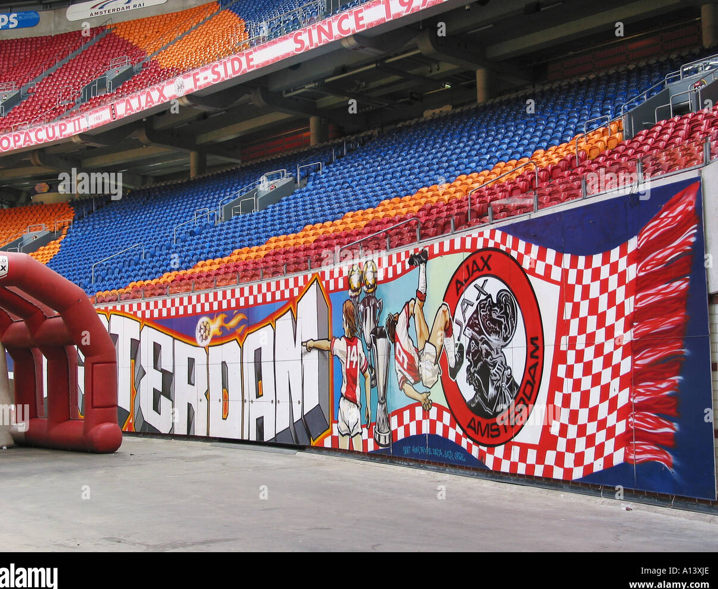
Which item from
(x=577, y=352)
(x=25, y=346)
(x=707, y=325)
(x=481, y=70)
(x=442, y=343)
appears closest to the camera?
(x=707, y=325)

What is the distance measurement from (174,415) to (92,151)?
21.3 m

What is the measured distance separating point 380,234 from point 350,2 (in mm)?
12048

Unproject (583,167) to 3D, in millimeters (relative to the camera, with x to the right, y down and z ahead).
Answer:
(3509, -1977, 12340)

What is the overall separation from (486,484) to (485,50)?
17.1m

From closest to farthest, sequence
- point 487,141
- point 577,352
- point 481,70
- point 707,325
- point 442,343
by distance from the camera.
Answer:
point 707,325
point 577,352
point 442,343
point 487,141
point 481,70

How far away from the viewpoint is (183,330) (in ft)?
63.8

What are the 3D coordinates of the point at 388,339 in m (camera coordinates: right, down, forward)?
(0.51, 0.80, 13.89)

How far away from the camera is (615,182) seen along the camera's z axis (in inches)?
395

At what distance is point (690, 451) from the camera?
862 cm

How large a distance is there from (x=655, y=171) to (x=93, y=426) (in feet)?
37.5

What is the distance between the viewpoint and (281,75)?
27.3 metres

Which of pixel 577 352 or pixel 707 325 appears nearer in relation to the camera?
pixel 707 325

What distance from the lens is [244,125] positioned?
32920mm

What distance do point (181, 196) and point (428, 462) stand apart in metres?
21.6

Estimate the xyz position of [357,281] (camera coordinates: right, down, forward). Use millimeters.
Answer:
(-34, -249, 14741)

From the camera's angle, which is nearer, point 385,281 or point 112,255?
point 385,281

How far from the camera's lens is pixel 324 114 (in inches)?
1181

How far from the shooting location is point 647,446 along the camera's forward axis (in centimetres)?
912

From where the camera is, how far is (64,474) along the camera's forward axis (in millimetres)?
12666

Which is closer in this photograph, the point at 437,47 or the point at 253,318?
the point at 253,318

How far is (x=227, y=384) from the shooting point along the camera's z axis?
59.1 ft

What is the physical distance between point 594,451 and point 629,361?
124 cm
